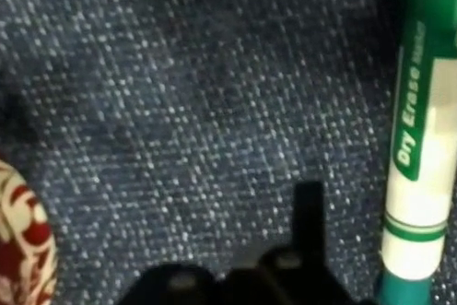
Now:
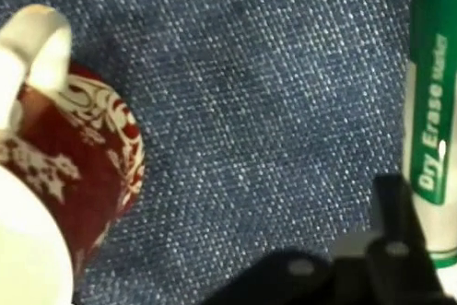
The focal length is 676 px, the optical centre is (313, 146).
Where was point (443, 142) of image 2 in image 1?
moved
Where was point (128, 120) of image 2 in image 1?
[34, 217]
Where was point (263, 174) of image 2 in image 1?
hidden
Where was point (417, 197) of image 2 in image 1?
moved
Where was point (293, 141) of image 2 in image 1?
hidden
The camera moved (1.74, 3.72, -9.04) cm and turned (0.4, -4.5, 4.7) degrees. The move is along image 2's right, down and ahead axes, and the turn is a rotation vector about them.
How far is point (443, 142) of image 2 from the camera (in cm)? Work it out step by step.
Match in image 1: it moved, so can't triangulate
Depth ≈ 16.0 cm
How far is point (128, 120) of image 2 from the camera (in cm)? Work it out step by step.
Match in image 1: (34, 217)
Lens distortion: small
Without the rotation = (34, 217) rotated by (-0.4, 4.5, -4.7) degrees = (101, 240)
Disparity in y = 240 - 120 = 120 px
Pixels from centre = 240 - 146 = 94 px
Depth = (focal length × move down - pixels from centre × move ahead) / disparity = (676 × 3.72 - 94 × (-9.04)) / 120 = (2514.72 - (-849.76)) / 120 = 3364.48 / 120 = 28.0 cm
